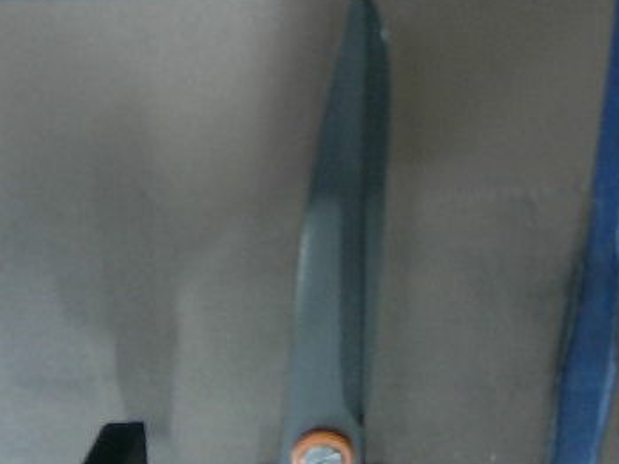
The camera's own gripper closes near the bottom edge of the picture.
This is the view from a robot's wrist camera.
Input: sideways offset the dark blade at (337, 277) vs gripper
Output: Left by 0.009 m.
Input: What depth does the camera see the dark blade at (337, 277) at?
Output: Roughly 0.135 m.
Input: I'm the arm. In my wrist camera, how far is the dark blade at (337, 277) above or below where I'm pointing?
Output: Up by 0.039 m.
